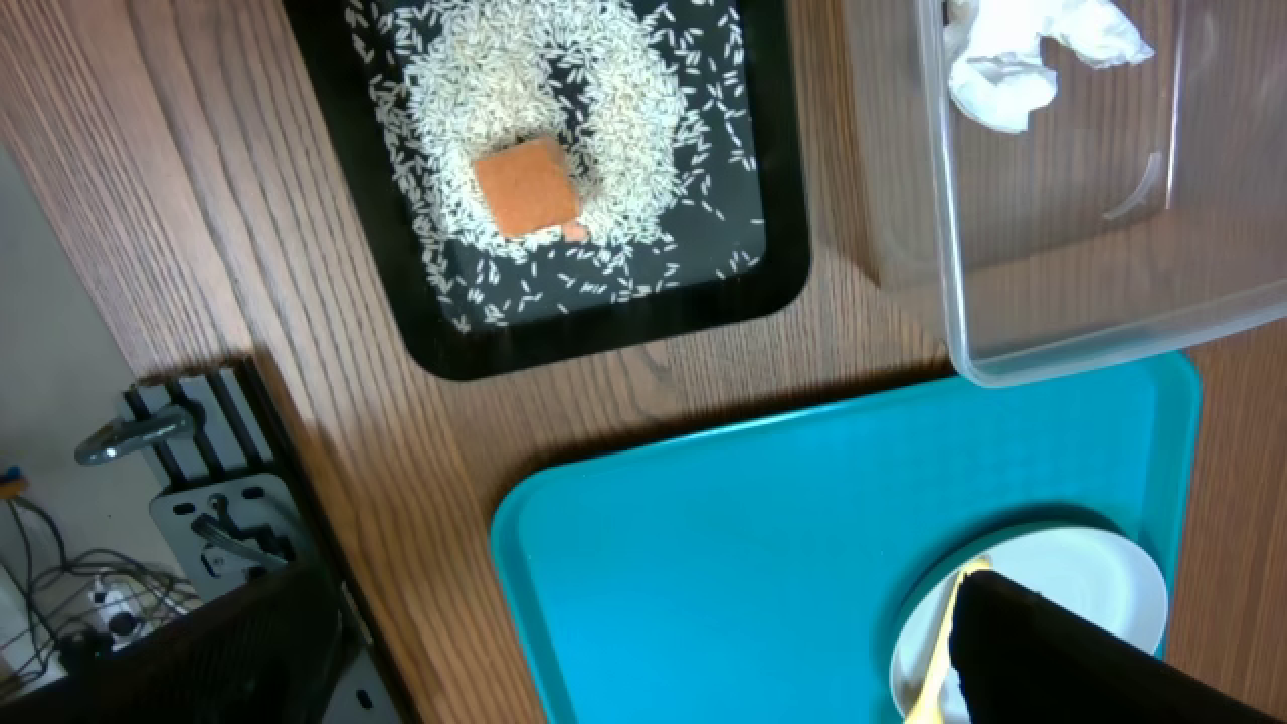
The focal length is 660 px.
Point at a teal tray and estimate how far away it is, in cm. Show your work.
Pixel: (716, 554)
Edge pixels: (521, 636), (1187, 492)
Apparent size = √((1187 − 521)² + (636 − 492)²) = 681 px
Actual size ≈ 41.6 cm
Depth = focal length × actual size / apparent size = 660 × 41.6 / 681 = 40.3 cm
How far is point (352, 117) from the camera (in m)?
0.282
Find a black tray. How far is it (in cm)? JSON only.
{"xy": [485, 352], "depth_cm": 32.5}
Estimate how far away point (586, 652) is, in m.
0.410
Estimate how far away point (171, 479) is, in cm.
31.9
